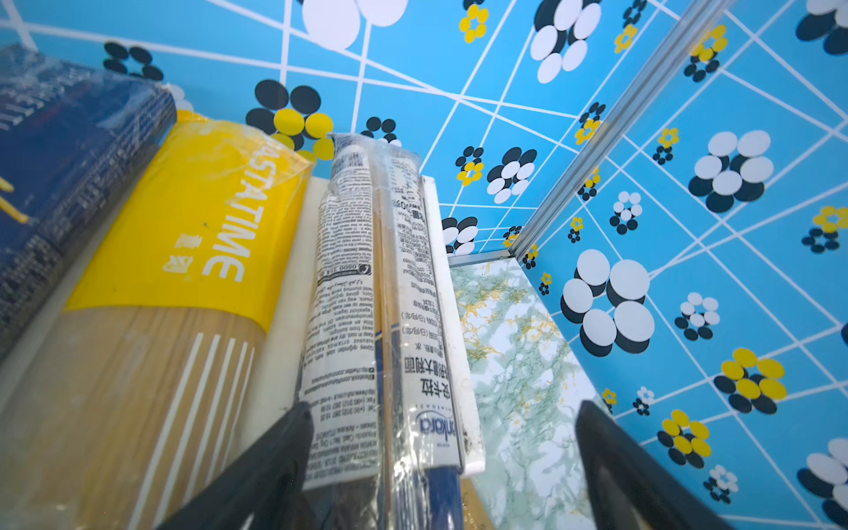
(1) Taking x to grow rightward, would the offset dx = x_centre - x_object for the yellow bag at x=184, y=239 be negative or positive?
Solution: positive
(2) If you covered the half of the photo that does show the part of the yellow bag at x=184, y=239, which half would stay visible, left or right?
Solution: right
